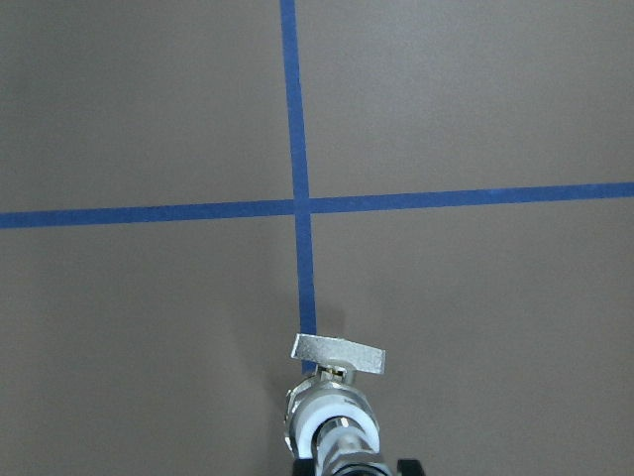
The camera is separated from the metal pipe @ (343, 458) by 6.4 inches.
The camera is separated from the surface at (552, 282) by 11.5 inches.
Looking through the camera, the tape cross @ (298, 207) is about 11.5 inches away.
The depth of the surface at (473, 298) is 11.4 inches.
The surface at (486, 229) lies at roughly 11.6 inches from the camera.
